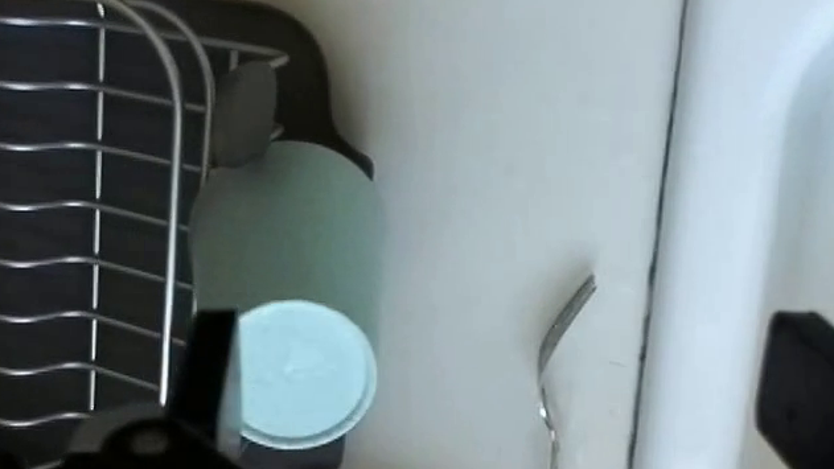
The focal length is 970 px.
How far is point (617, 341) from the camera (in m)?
0.45
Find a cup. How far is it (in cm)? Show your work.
Location: (287, 214)
Edges: (194, 295), (378, 295)
Size in the image = 378 − 194 = 184 px
Physical size ≈ 6.3 cm
Distance from the camera = focal length × physical size ÷ size in the image = 970 × 6.3 ÷ 184 = 33.2 cm
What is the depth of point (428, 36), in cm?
45.0
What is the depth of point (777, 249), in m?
0.42
